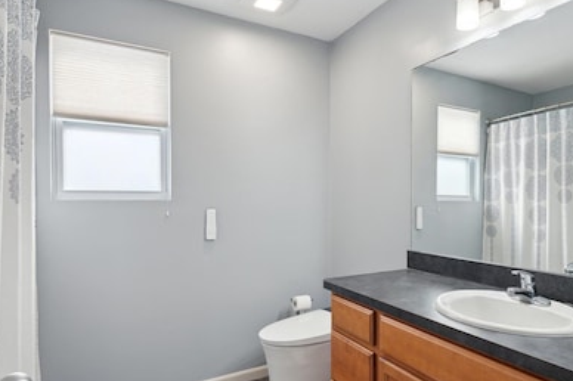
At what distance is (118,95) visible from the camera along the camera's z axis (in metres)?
2.53

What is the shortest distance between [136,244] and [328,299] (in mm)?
1410

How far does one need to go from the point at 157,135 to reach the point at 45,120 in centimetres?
57

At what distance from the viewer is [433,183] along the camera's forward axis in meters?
2.07

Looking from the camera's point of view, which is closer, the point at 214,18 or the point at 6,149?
the point at 6,149

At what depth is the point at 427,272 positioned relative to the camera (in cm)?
203

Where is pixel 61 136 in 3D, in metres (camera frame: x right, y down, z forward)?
(-1.24, -0.30, 2.44)

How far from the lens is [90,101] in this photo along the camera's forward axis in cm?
247

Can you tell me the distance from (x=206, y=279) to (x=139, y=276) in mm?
394

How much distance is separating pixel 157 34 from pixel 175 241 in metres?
1.30

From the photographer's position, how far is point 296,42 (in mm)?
2953

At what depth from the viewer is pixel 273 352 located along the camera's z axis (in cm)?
222

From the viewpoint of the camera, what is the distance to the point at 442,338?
123 cm

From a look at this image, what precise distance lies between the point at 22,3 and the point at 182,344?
200cm

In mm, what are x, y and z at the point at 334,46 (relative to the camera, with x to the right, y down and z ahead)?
(395, -1110, 3010)

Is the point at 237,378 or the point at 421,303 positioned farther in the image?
the point at 237,378

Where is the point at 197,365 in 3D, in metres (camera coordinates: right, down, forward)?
(-0.55, 1.14, 2.62)

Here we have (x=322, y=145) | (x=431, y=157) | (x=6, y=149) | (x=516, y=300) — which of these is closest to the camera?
(x=516, y=300)

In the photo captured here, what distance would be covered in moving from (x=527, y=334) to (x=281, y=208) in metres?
2.03

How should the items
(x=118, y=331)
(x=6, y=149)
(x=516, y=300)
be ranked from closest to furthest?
(x=516, y=300) < (x=6, y=149) < (x=118, y=331)

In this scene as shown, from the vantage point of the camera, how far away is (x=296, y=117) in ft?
9.70

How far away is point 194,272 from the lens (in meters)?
2.64
